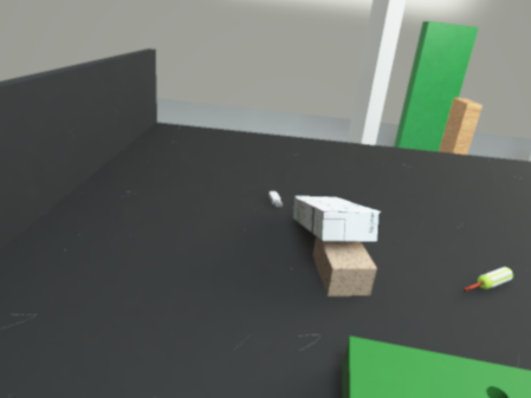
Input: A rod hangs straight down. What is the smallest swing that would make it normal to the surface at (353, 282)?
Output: 90°
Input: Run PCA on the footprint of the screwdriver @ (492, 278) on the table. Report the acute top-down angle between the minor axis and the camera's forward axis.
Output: 26°
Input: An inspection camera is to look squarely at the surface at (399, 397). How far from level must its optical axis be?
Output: 90°
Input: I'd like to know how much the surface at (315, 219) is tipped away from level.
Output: 90°
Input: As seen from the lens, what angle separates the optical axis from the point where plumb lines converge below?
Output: 64°
